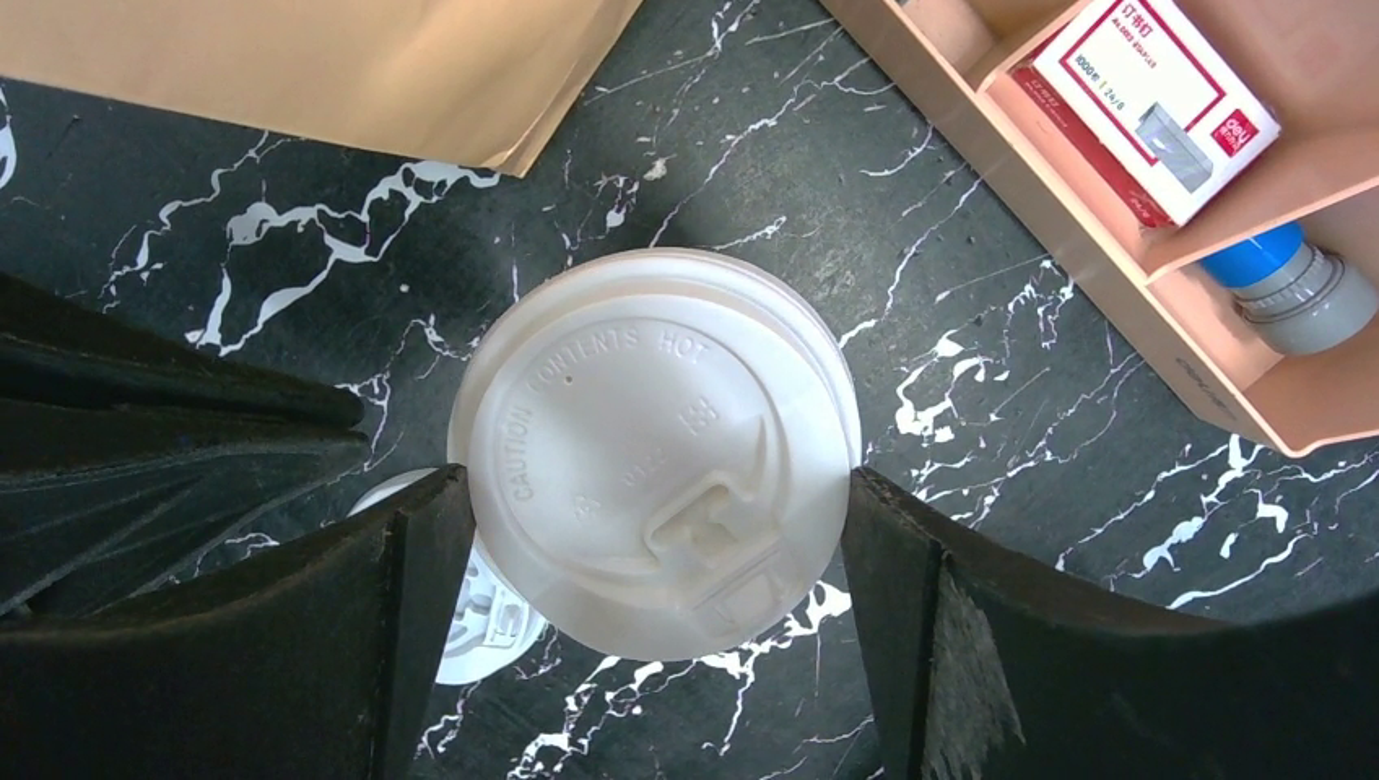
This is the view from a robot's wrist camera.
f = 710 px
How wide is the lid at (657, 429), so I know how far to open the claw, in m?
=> 0.082 m
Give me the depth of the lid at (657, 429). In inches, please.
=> 5.6 in
